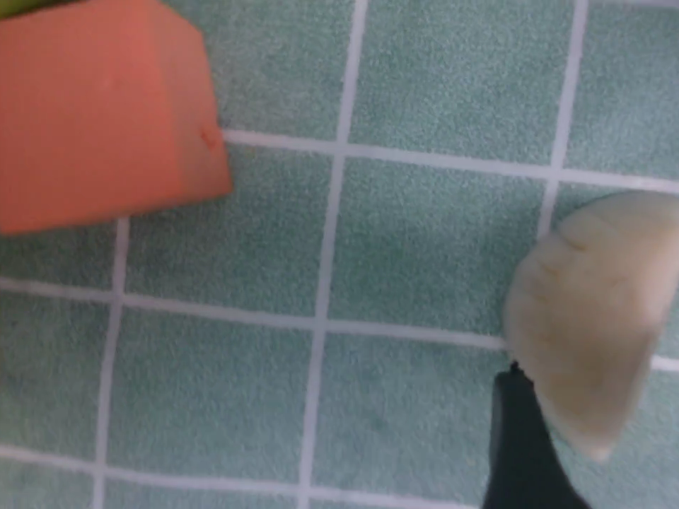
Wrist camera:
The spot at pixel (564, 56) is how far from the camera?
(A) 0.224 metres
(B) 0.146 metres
(B)
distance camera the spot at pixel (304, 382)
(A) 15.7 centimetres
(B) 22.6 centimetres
(A)
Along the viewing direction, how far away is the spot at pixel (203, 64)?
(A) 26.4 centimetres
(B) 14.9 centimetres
(B)
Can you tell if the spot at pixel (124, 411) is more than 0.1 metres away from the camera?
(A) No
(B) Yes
(B)
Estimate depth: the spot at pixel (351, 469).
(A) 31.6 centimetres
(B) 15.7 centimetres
(B)
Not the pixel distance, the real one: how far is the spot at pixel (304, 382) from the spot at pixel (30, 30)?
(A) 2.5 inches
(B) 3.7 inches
(B)
